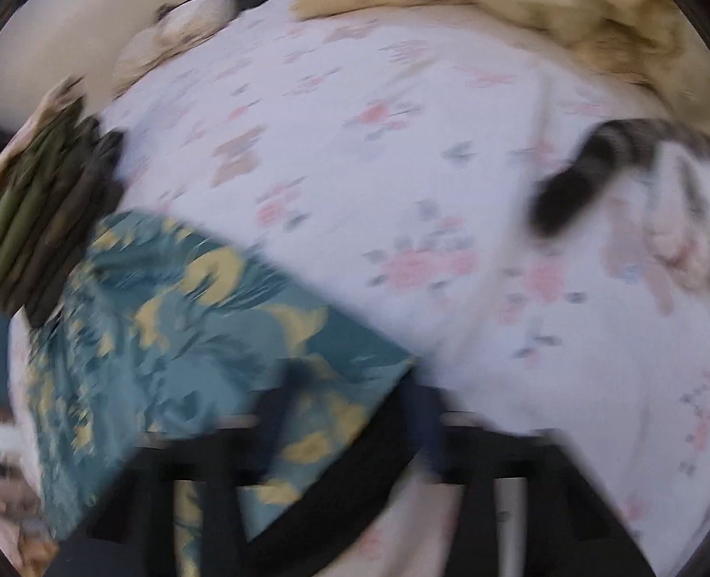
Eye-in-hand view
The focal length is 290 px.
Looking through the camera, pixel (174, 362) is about 13.5 centimetres away.
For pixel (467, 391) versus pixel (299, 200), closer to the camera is pixel (467, 391).
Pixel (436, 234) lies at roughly 12.4 centimetres from the camera.
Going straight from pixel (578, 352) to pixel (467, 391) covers 5.0 centimetres.
